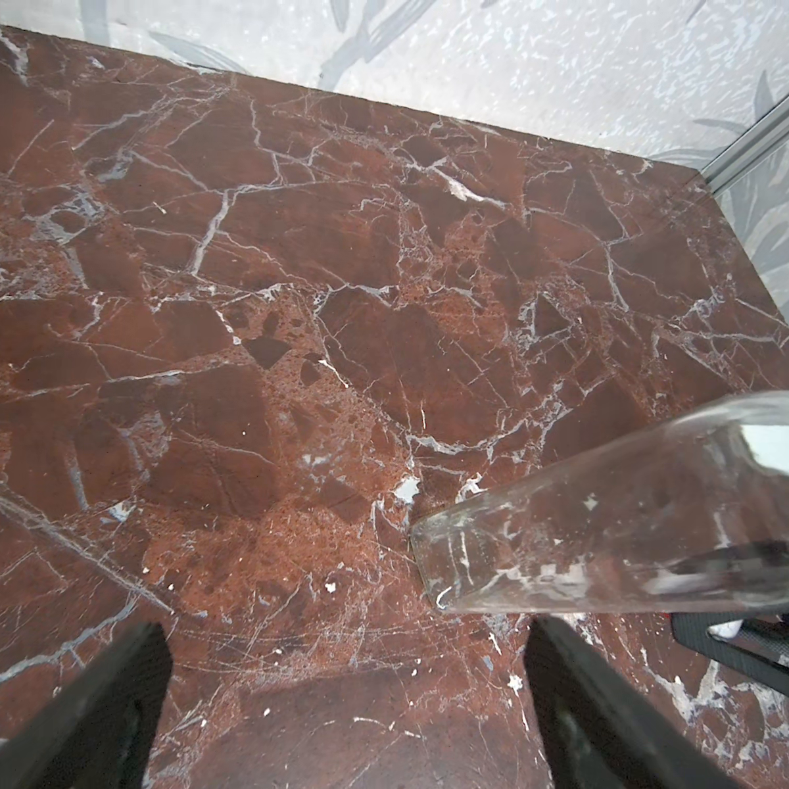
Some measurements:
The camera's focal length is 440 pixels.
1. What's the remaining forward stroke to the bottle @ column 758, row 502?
about 3.4 cm
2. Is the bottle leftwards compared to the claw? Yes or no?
no
